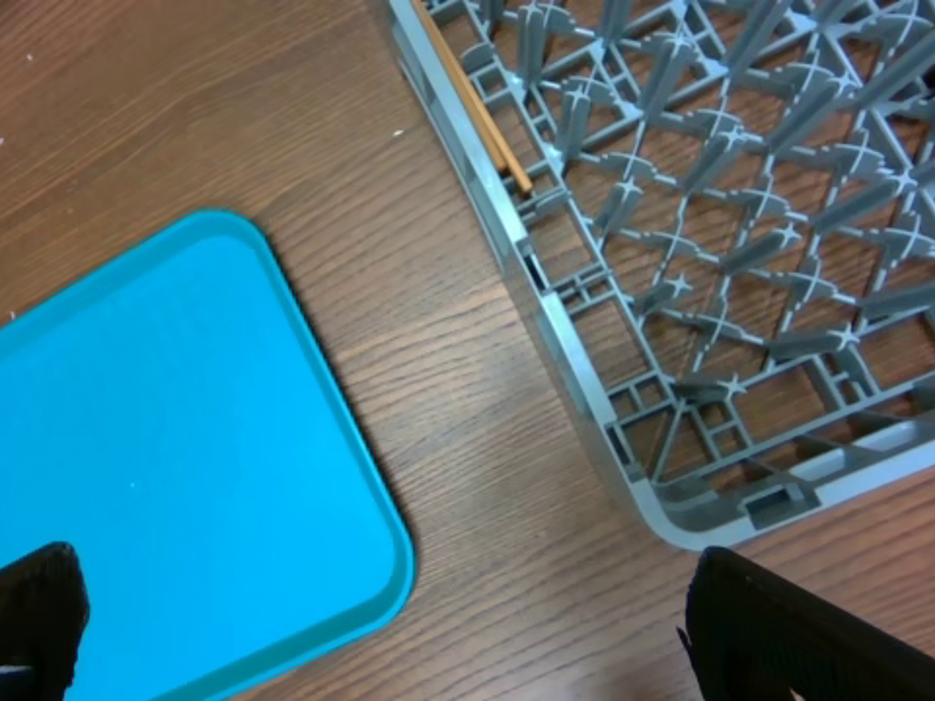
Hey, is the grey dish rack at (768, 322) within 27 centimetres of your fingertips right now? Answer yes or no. no
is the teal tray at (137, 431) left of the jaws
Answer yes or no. yes
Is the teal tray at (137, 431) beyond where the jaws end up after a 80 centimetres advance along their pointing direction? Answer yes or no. no
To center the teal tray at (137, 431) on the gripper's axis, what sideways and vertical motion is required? 17.9 centimetres to the left, then 17.2 centimetres down
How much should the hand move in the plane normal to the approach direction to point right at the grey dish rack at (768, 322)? 22.2 centimetres to the right, then 6.7 centimetres down
